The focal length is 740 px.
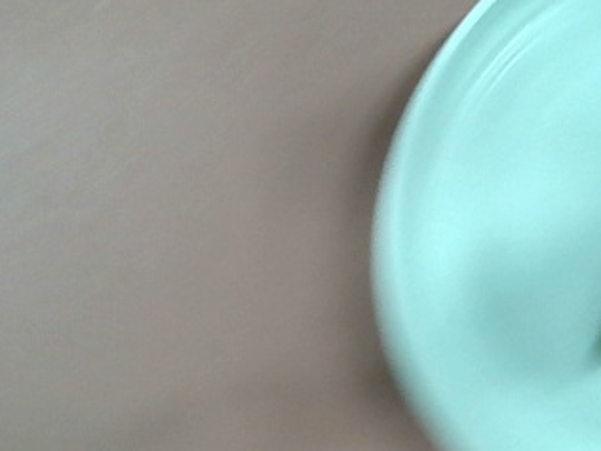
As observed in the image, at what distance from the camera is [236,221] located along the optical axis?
238 mm

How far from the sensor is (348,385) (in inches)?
9.64

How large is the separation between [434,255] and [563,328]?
0.053m

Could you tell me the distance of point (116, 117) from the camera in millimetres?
235

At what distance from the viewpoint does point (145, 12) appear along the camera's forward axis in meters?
0.231

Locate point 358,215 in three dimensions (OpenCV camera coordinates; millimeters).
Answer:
(19, -3, 237)

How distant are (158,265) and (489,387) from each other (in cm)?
11.4

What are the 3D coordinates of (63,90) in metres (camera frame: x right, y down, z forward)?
(-0.069, -0.040, 0.234)

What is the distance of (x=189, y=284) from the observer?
24.1 cm

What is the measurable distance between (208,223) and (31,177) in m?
0.054

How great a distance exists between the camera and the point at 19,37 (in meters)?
0.232

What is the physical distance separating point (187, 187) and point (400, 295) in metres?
0.074

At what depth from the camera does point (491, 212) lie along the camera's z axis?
0.756ft

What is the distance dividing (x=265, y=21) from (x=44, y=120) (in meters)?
0.072

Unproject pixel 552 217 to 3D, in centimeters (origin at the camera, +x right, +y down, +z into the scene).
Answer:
(8.2, -0.3, 23.1)

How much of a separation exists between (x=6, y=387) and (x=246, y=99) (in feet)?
0.393

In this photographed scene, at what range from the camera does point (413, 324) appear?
0.223 metres

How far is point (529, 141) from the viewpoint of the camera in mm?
228
